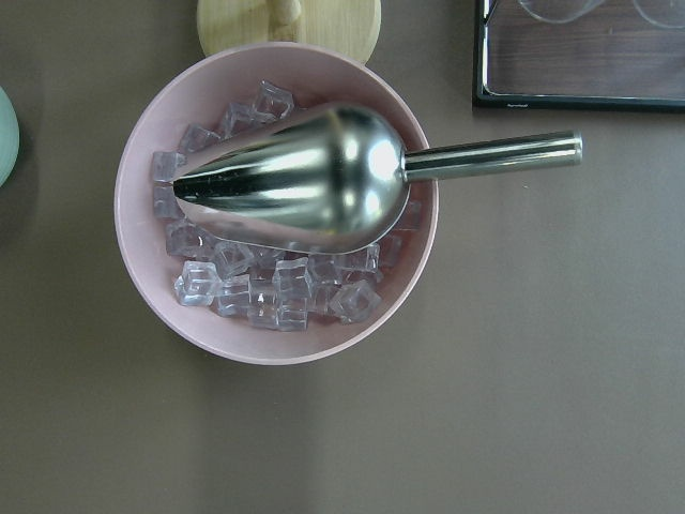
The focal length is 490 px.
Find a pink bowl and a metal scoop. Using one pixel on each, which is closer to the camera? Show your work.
Pink bowl: at (319, 75), depth ~ 32.6 cm
Metal scoop: at (315, 182), depth ~ 28.9 cm
Depths: 28.9 < 32.6
Closer to the camera: metal scoop
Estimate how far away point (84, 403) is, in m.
0.40
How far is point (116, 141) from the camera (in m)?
0.41
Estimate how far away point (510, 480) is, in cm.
38.0
